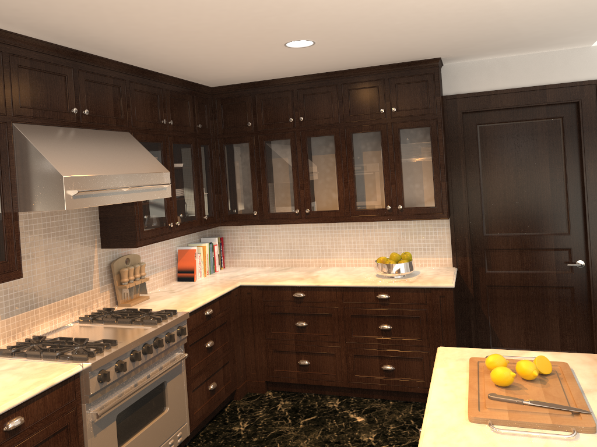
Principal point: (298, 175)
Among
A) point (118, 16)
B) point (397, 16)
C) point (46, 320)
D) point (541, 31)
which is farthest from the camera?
point (541, 31)

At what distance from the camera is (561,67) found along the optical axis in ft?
13.0

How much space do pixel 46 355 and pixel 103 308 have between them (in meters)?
0.87

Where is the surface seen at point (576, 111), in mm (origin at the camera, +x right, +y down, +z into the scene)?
(2171, -497, 4023)

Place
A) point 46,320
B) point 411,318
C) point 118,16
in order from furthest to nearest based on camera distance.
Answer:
point 411,318, point 46,320, point 118,16

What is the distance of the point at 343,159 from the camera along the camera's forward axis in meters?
4.24

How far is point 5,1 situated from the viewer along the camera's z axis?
219cm

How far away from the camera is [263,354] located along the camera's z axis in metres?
4.19

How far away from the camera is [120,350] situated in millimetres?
2708

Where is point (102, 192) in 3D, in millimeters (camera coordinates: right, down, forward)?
(-1054, 97, 2774)

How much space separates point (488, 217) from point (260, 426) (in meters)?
2.41

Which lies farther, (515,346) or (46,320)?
(515,346)

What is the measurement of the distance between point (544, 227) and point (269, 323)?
7.71 ft

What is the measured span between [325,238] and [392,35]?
2055mm

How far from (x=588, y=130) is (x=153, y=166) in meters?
3.21

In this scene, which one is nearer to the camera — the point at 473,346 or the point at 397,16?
the point at 397,16

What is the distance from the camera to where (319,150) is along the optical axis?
4316mm

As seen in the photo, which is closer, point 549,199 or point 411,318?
point 411,318

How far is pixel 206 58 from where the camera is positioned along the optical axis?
3480 mm

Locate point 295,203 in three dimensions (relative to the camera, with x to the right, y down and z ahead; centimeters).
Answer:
(-2, 24, 439)

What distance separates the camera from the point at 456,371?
7.04 feet

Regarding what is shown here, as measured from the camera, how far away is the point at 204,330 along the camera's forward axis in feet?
12.1

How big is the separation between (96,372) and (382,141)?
103 inches
